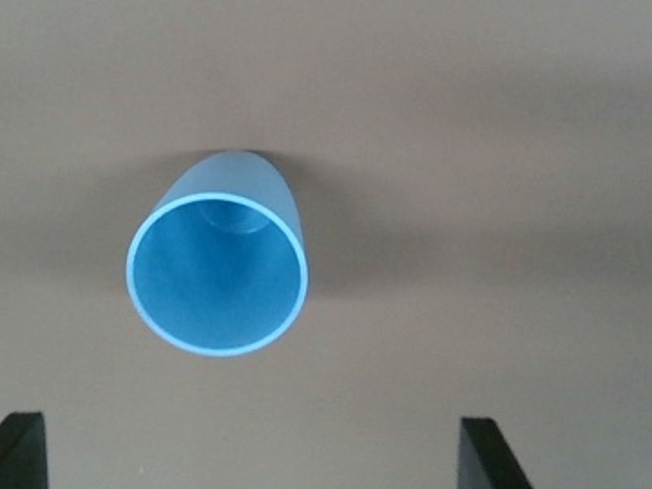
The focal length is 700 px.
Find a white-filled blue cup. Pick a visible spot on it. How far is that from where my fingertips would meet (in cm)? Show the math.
Where the fingertips would meet: pixel (259, 433), depth ~ 16.4 cm
White-filled blue cup: pixel (218, 270), depth ~ 37.7 cm
Forward = object depth - fingertip depth = 37.7 - 16.4 = 21.3 cm
Right of the fingertips ~ -3.6 cm
Down from the fingertips ~ -1.0 cm
Straight-line distance = sqrt(forward**2 + right**2 + down**2) = sqrt(21.3**2 + (-3.6)**2 + (-1.0)**2) = 21.6 cm
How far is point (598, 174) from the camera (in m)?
0.39
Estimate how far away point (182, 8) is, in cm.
36.8
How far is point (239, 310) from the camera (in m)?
0.34
